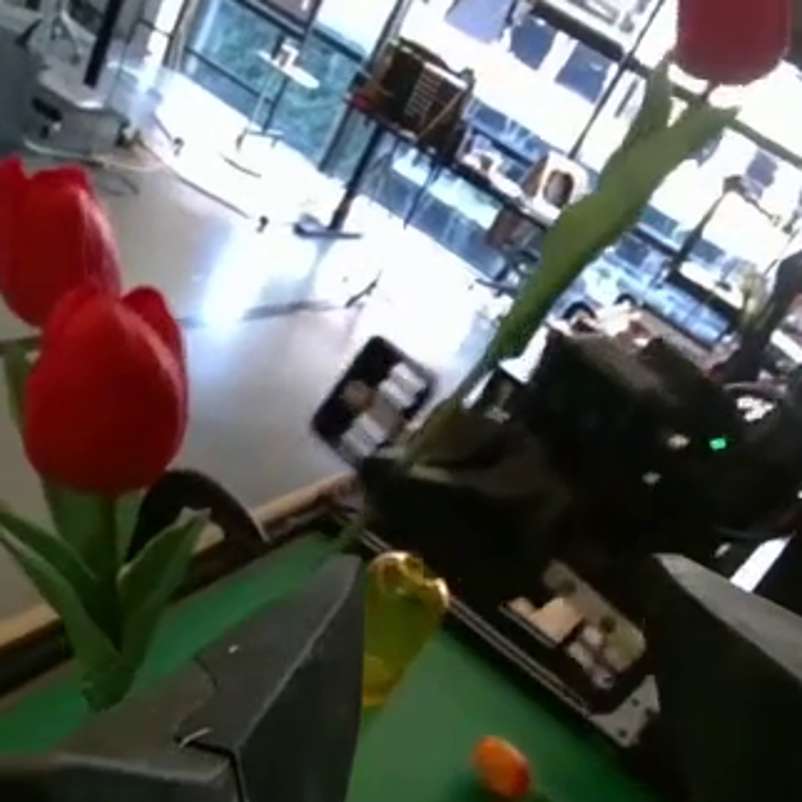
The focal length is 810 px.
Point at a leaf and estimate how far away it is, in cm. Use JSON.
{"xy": [155, 574], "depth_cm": 22.3}
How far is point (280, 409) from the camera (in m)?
2.74
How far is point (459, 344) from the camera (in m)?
4.16
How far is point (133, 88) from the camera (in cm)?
477.3
